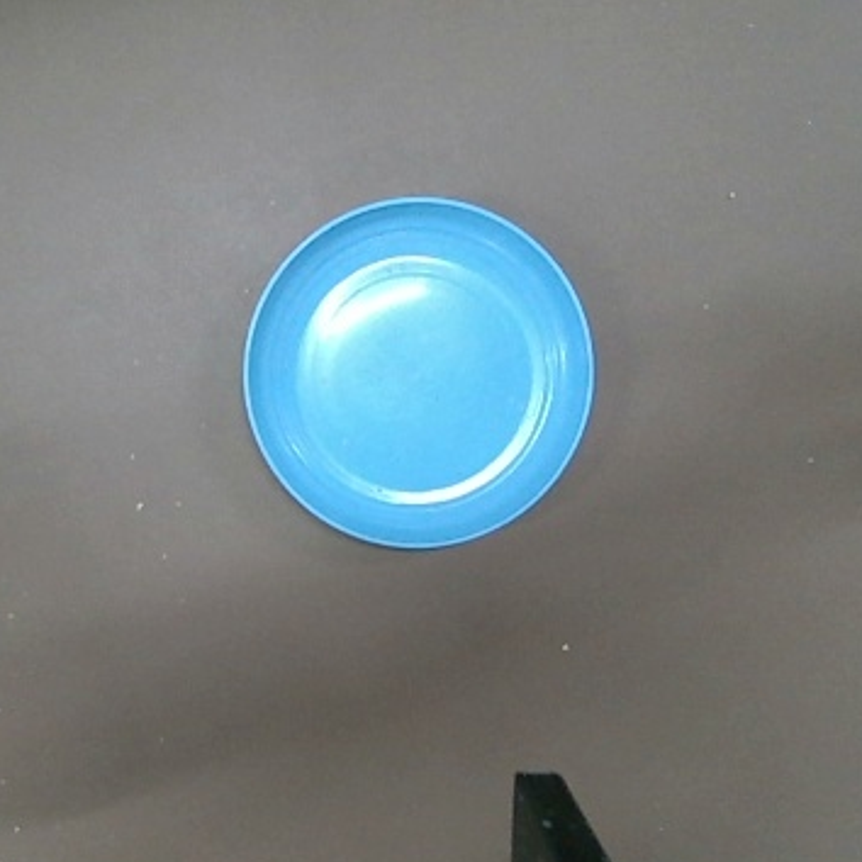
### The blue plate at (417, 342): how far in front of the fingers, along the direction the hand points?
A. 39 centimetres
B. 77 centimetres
A

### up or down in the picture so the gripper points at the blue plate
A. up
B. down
A

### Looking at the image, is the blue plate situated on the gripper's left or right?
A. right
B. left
A

